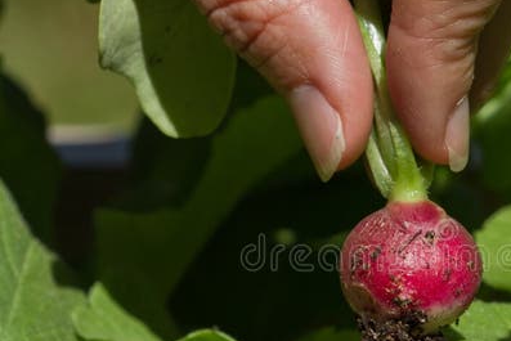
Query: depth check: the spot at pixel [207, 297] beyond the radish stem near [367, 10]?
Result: Yes.
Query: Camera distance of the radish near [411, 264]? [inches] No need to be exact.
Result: 17 in.
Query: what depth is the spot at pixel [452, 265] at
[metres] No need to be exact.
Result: 0.43 m.
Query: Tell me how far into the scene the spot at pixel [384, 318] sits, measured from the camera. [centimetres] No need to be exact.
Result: 43 cm.
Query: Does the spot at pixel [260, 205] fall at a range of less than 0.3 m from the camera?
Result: No.
